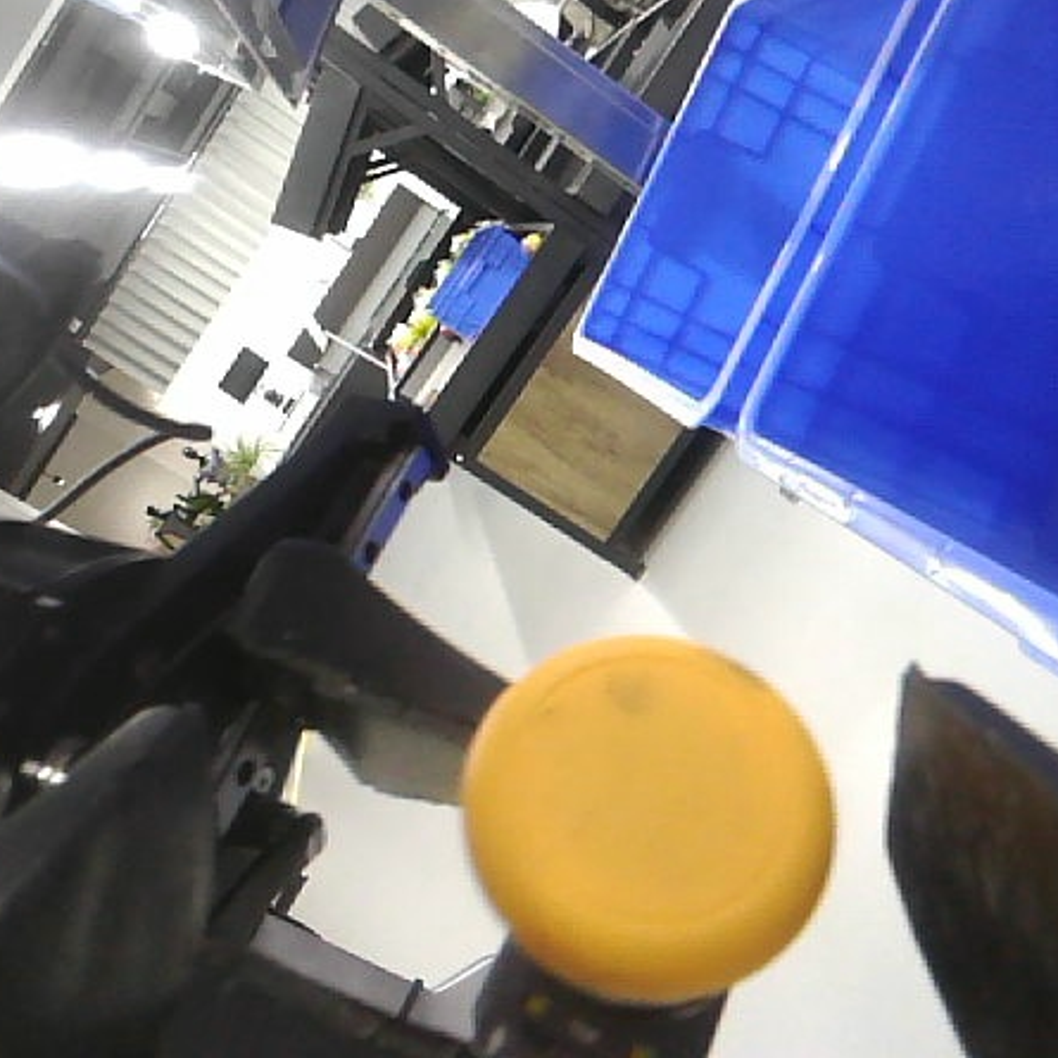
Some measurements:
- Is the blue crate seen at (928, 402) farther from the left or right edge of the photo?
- Left
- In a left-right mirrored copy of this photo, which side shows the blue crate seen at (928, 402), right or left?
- Left
